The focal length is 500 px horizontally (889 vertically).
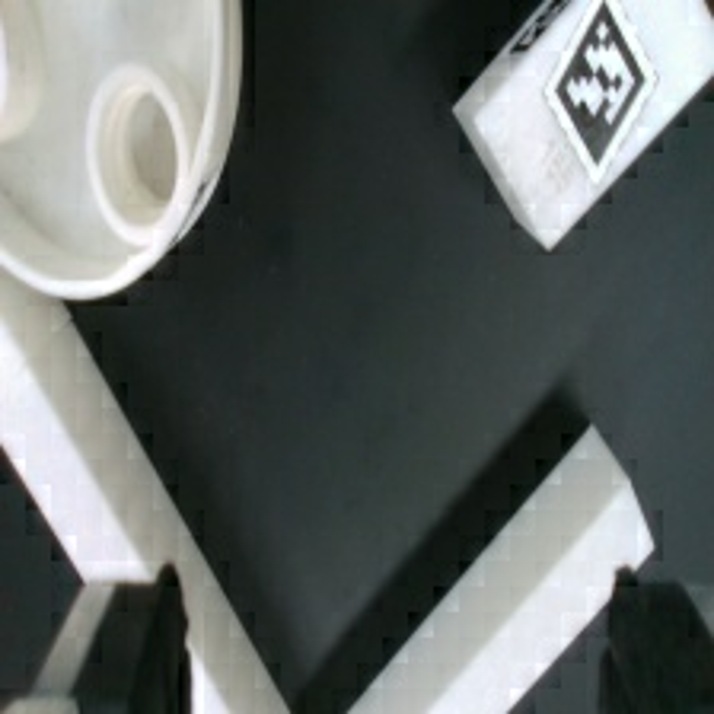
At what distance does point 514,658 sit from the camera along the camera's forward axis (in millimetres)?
197

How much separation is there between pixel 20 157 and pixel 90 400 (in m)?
0.054

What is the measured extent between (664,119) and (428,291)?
85mm

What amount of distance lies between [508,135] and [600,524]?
0.300ft

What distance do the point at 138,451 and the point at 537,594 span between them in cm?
16.1

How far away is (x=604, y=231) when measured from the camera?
0.200m

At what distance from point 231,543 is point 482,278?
0.406ft

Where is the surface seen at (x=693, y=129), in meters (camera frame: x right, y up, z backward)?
(0.127, 0.048, -0.194)

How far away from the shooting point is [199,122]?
17.1cm

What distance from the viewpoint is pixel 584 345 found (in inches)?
8.18

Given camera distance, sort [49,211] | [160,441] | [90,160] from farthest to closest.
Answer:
[160,441], [49,211], [90,160]

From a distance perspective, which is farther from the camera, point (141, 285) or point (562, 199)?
point (141, 285)

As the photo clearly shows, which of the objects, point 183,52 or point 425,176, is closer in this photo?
point 183,52

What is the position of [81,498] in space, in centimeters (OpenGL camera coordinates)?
(-10.0, -2.9, -18.0)

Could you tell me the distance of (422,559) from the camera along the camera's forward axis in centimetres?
22.3

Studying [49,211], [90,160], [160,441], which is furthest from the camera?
[160,441]

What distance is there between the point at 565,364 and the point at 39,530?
22.5cm

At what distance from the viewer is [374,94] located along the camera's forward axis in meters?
0.189

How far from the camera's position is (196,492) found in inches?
8.41

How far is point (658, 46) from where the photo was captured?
15.4 centimetres

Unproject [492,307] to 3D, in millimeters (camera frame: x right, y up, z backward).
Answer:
(53, 10, -204)

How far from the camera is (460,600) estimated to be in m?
0.215
